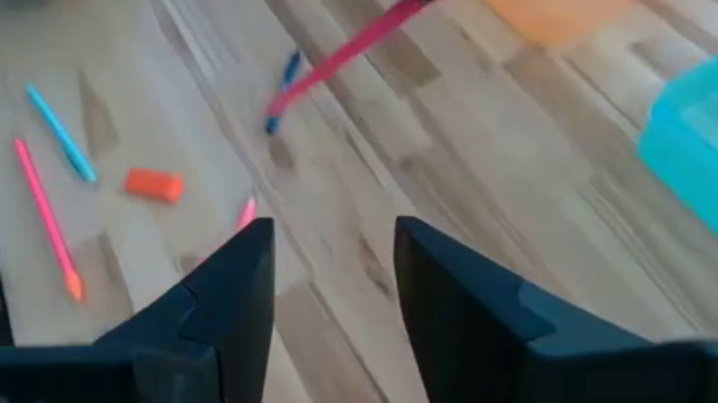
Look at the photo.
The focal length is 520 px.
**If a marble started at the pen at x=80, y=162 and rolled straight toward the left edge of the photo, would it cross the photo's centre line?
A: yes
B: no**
B: no

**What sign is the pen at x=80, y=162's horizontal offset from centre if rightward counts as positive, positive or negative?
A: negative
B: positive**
A: negative

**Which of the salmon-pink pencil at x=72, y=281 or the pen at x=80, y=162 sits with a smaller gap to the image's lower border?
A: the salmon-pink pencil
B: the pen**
A: the salmon-pink pencil

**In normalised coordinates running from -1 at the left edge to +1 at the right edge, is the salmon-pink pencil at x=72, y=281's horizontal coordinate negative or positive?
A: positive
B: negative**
B: negative

